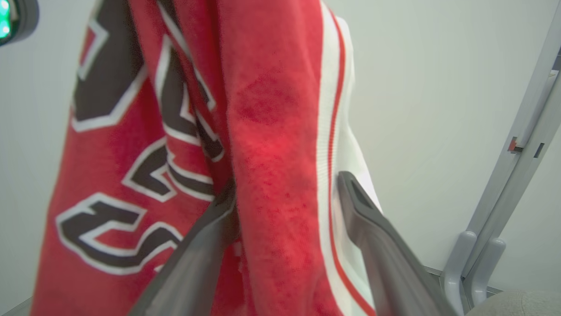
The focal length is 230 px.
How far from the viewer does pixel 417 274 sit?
0.195 ft

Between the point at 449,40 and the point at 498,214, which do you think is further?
the point at 498,214

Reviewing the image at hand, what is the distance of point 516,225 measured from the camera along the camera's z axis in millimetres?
526

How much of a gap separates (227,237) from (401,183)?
2.086 feet

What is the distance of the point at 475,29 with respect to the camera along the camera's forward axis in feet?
1.464

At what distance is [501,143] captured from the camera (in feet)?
1.610

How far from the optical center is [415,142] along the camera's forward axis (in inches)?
22.26

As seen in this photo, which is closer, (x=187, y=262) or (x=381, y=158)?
(x=187, y=262)

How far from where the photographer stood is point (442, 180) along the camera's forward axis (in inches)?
22.35

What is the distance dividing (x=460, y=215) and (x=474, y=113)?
26.7 cm

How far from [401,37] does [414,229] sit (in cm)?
51.0

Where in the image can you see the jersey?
(271, 131)

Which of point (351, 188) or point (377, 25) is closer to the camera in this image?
point (351, 188)

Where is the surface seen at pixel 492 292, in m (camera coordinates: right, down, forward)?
(0.584, 0.370, 0.583)

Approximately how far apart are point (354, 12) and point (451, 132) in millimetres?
367

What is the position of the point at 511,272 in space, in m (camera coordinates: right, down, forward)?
(0.617, 0.305, 0.562)

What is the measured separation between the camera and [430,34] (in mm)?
481

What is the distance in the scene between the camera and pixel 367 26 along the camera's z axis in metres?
0.525
